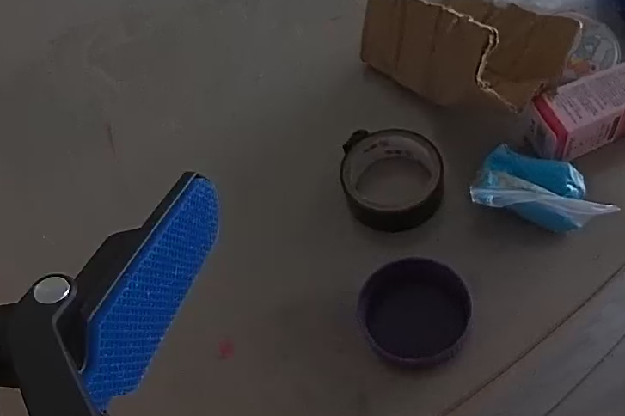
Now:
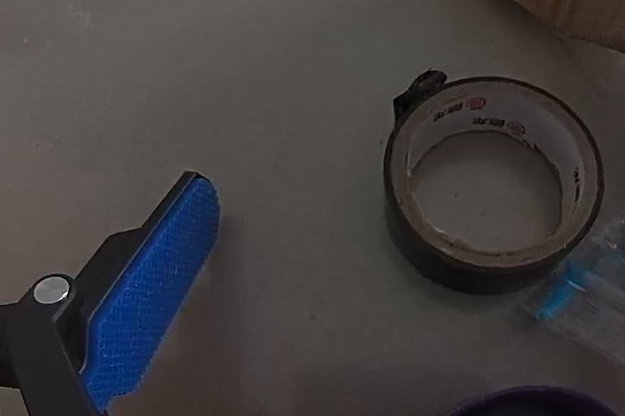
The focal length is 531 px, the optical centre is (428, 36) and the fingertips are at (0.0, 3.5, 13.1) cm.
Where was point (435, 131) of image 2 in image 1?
[367, 158]
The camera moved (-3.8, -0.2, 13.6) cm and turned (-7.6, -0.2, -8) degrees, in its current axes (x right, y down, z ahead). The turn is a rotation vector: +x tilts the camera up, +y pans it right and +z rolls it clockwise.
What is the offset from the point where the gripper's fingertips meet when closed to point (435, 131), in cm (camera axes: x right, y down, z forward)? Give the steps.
Match in image 1: (367, 158)
Lens distortion: too large to triangulate
Depth by eye ≈ 12.7 cm
Right of the camera = (x − centre x) × depth ÷ focal length = (435 − 428) × 12.7 ÷ 531 = 0.2 cm
Down from the camera = (y − centre y) × depth ÷ focal length = (131 − 36) × 12.7 ÷ 531 = 2.3 cm
From the fingertips = (right, down, depth) − fingertips = (0.2, 2.3, 12.7) − (0.0, 3.5, 13.1) = (0.2, -1.2, -0.4) cm
If I closed now, would that point be between the fingertips? maybe
